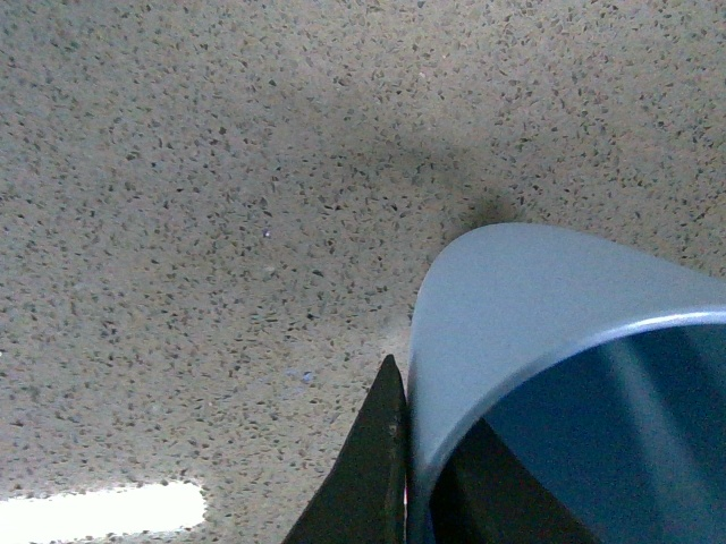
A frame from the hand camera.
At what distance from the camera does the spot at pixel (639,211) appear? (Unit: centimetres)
Roughly 18.5cm

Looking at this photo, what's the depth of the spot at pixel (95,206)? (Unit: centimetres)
Roughly 17.4cm

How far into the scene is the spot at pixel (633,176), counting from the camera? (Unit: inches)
Roughly 7.3in

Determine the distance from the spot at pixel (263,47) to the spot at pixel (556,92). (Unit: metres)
Roughly 0.120m

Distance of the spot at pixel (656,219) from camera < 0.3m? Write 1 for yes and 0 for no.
1

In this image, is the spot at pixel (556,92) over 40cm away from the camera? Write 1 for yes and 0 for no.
0

